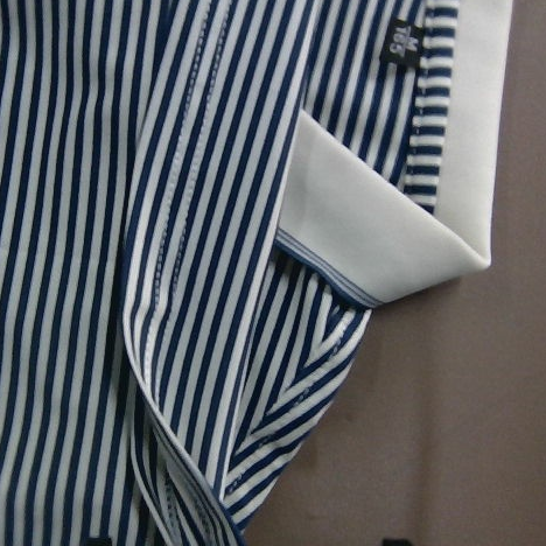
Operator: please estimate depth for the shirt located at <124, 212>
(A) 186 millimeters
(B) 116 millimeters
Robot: A
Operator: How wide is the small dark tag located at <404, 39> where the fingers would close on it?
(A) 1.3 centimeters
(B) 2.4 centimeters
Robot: A
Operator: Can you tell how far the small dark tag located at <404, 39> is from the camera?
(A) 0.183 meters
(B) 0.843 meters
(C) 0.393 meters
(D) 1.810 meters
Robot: A
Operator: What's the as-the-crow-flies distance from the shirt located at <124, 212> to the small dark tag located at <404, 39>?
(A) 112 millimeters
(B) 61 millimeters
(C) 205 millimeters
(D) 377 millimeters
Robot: A
